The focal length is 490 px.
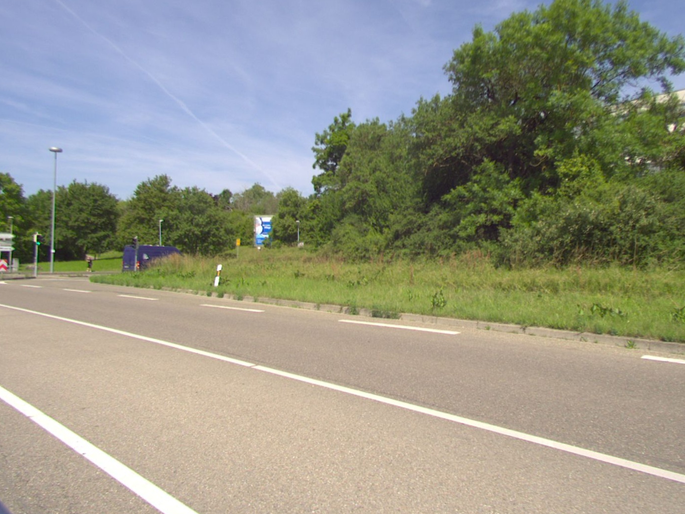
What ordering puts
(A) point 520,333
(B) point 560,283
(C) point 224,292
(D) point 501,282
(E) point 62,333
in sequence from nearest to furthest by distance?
(A) point 520,333 → (E) point 62,333 → (B) point 560,283 → (D) point 501,282 → (C) point 224,292

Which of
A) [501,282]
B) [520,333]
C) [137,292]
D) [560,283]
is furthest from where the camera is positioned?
[137,292]

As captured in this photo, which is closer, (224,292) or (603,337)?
(603,337)

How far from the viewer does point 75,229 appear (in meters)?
79.9

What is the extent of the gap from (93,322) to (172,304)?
172 inches

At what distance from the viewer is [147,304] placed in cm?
1637

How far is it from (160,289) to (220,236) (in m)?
50.6

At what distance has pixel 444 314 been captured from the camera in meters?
10.3

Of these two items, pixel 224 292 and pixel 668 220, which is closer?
pixel 668 220

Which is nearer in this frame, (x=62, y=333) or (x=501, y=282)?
(x=62, y=333)

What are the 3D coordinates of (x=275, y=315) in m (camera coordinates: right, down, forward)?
(-1.68, 1.43, 12.65)

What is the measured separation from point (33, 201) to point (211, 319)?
278 ft

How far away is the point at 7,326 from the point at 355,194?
846 inches

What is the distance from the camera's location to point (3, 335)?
397 inches

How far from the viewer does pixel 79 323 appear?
11.7 m

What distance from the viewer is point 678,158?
20491mm

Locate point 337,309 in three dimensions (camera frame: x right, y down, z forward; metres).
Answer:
(-0.12, 1.30, 12.64)

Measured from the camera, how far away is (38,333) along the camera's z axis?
10269 mm

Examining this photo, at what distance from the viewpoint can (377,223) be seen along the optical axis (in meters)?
28.7

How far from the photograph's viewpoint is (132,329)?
10.6m

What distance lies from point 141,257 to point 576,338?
42105 mm

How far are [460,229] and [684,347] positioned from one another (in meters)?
14.5

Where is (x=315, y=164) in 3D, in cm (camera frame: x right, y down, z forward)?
(-228, -778, 4283)
